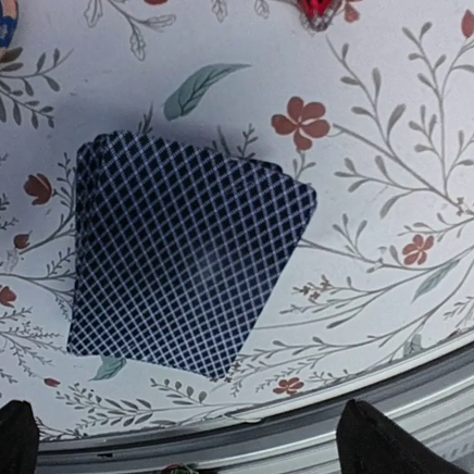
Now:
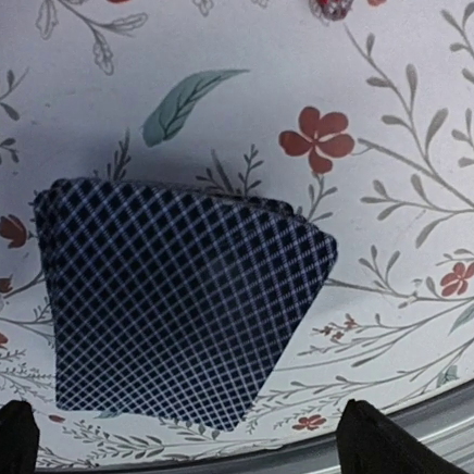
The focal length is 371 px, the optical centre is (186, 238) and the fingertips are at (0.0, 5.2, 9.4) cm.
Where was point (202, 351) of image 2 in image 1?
[203, 292]
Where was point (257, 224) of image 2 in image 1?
[255, 177]
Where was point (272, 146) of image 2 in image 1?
[265, 126]
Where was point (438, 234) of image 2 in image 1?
[399, 208]
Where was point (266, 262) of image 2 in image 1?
[261, 209]
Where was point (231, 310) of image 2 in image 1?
[230, 251]
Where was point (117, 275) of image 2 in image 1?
[142, 215]
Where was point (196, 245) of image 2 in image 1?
[207, 192]
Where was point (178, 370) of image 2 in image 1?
[181, 312]
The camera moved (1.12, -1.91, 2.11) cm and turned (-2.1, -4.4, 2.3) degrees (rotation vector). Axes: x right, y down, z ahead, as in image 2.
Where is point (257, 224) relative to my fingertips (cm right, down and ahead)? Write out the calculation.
Match in image 1: (255, 177)
Lens distortion: small
Without the rotation = (255, 177) rotated by (2.1, 4.4, -2.3) degrees = (283, 158)
Disparity in y = 158 - 224 = -66 px
Pixels from centre = 158 - 238 = -80 px
Depth = (focal length * move down - pixels from centre * move ahead) / disparity = (371 * (-1.91) - (-80) * 2.11) / (-66) = (-708.61 - (-168.8)) / (-66) = -539.81 / (-66) = 8.2 cm
Right of the camera = (x - centre x) * depth / focal length = (257 - 186) * 8.2 / 371 = 1.6 cm
Down from the camera = (y - centre y) * depth / focal length = (224 - 238) * 8.2 / 371 = -0.3 cm
From the fingertips = (right, down, depth) - fingertips = (1.6, -0.3, 8.2) - (0.0, 5.2, 9.4) = (1.6, -5.5, -1.2) cm
Would the fingertips close on that exact spot? no
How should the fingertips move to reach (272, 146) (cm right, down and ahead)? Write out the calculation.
Match in image 1: (265, 126)
Lens distortion: too large to triangulate
Estimated depth ~ 9.5 cm
Right of the camera = (x - centre x) * depth / focal length = (272 - 186) * 9.5 / 371 = 2.2 cm
Down from the camera = (y - centre y) * depth / focal length = (146 - 238) * 9.5 / 371 = -2.4 cm
From the fingertips = (right, down, depth) - fingertips = (2.2, -2.4, 9.5) - (0.0, 5.2, 9.4) = (2.2, -7.6, 0.1) cm
Would the fingertips close on that exact spot? no
